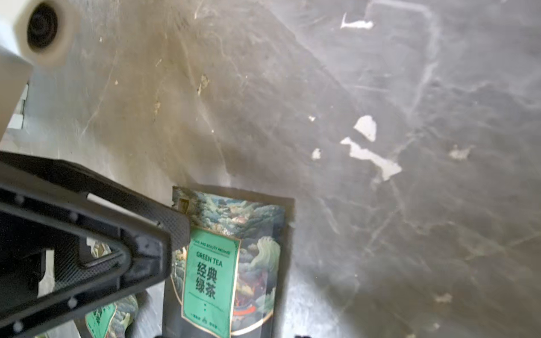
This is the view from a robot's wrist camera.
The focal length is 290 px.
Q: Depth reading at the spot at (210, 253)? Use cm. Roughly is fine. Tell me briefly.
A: The spot at (210, 253) sits about 15 cm away.
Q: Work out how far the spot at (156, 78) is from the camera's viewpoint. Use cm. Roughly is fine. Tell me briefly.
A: I'd estimate 19 cm.
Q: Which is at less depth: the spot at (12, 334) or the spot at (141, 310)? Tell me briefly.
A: Closer: the spot at (12, 334)
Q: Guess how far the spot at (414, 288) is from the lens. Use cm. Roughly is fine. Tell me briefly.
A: 11 cm or so.
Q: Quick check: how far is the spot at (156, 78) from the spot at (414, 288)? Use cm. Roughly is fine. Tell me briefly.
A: It's about 18 cm.
